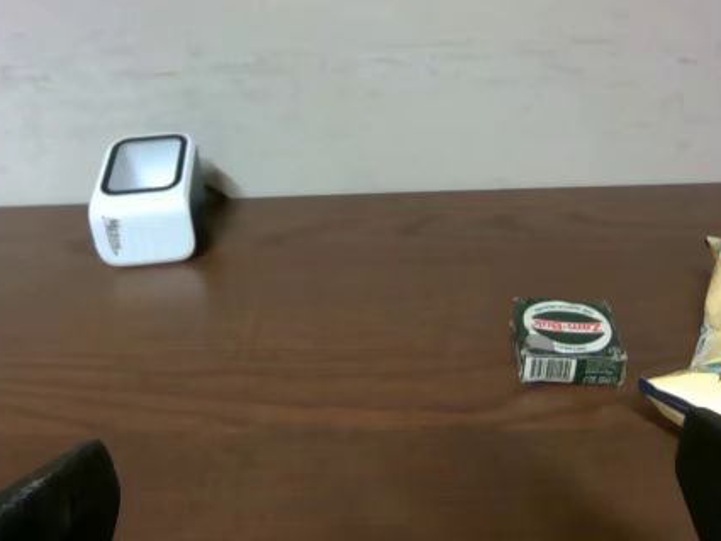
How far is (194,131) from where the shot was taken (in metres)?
0.580

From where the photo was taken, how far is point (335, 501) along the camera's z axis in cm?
28.3

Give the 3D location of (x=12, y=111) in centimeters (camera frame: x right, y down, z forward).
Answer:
(-36.1, -16.6, 58.1)

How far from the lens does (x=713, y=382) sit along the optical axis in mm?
261

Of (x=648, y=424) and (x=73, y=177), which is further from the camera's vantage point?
(x=73, y=177)

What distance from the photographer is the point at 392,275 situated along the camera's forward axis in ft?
1.536

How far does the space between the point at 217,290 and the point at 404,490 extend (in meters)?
0.249

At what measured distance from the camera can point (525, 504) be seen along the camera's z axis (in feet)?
0.894

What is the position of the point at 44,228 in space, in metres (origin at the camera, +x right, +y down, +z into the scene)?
(-0.334, -0.045, 0.592)

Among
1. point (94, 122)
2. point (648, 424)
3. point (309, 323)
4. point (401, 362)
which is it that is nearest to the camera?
point (648, 424)

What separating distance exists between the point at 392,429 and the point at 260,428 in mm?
79

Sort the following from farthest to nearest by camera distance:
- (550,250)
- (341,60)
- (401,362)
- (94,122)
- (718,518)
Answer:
(94,122), (341,60), (550,250), (401,362), (718,518)

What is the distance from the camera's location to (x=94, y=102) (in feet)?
1.872

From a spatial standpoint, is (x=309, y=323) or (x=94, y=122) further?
(x=94, y=122)

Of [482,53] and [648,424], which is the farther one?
[482,53]

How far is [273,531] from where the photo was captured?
0.889ft

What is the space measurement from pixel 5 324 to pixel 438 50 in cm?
44.2

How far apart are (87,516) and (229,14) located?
1.698ft

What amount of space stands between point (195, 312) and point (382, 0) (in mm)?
323

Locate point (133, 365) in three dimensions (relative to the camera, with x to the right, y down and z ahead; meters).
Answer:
(-0.159, 0.066, 0.389)

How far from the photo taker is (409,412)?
0.332m

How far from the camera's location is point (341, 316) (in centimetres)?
42.2

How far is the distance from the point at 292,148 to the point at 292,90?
0.198ft
